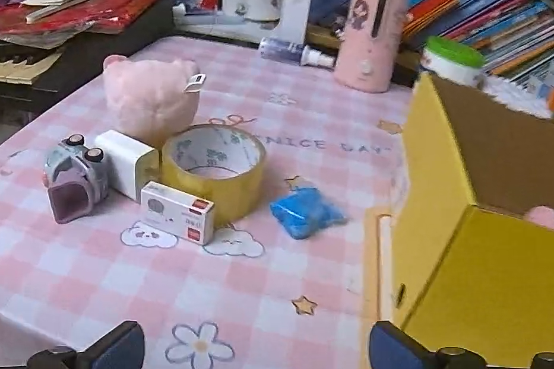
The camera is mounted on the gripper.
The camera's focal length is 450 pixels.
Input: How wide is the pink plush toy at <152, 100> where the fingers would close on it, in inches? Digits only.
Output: 3.1
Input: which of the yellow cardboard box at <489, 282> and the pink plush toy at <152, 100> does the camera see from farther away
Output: pink plush toy
